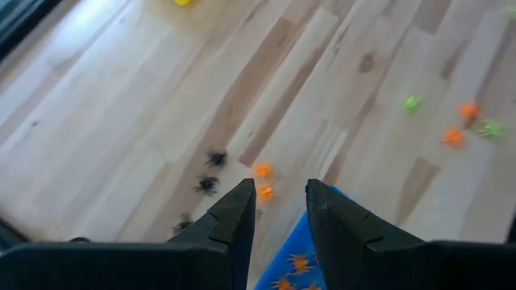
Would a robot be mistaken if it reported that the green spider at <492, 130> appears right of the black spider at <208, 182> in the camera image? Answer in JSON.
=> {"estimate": "no"}
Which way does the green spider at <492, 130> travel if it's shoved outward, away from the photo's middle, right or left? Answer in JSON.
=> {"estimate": "right"}
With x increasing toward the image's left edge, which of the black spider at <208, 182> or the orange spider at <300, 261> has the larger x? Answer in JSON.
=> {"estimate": "the black spider"}
